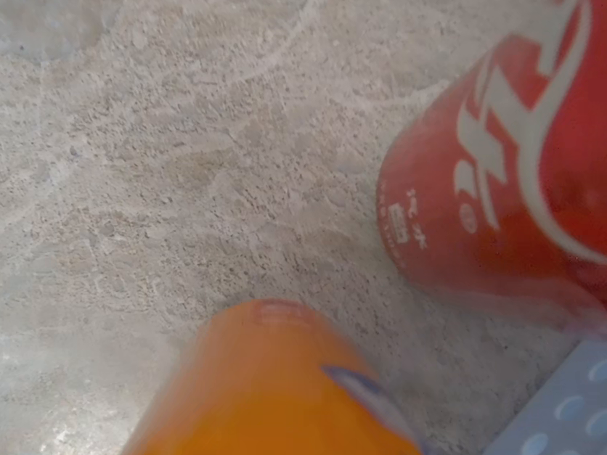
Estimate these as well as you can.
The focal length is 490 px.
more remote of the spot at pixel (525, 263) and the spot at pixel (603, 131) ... spot at pixel (525, 263)
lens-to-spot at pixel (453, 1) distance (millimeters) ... 180
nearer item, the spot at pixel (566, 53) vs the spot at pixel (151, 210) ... spot at pixel (566, 53)
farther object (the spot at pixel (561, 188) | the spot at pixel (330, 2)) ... spot at pixel (330, 2)
